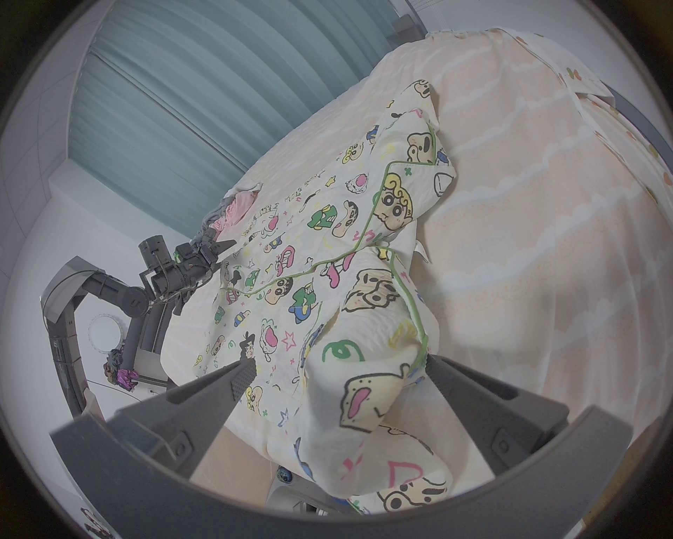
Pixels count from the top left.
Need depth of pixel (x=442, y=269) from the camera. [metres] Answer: 0.137
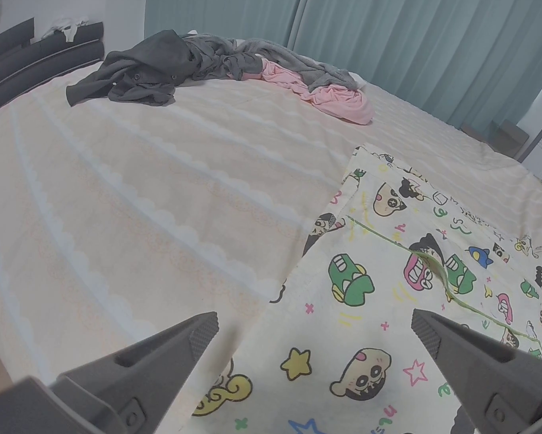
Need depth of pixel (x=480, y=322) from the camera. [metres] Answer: 0.133
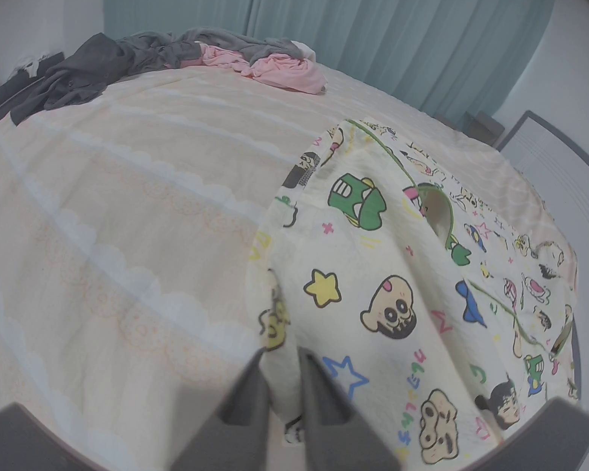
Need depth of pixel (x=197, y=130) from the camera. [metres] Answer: 0.173
